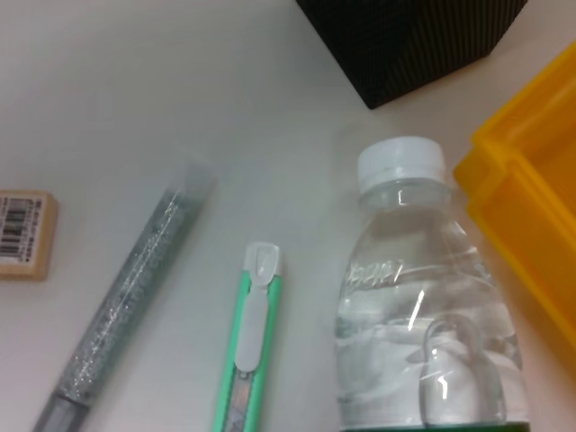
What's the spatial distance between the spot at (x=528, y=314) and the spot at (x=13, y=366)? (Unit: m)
About 0.197 meters, straight-line.
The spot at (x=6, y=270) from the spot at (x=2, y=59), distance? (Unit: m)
That's roughly 0.099 meters.
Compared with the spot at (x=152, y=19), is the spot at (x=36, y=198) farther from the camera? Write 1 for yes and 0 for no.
0
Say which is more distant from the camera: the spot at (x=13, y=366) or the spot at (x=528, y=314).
The spot at (x=528, y=314), by depth.
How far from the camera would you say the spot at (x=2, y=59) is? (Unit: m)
Looks like 0.236 meters.
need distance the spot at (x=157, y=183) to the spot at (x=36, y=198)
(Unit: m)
Best guess: 0.045 meters.
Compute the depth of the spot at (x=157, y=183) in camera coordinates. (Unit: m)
The camera is 0.225 meters from the spot at (x=157, y=183).
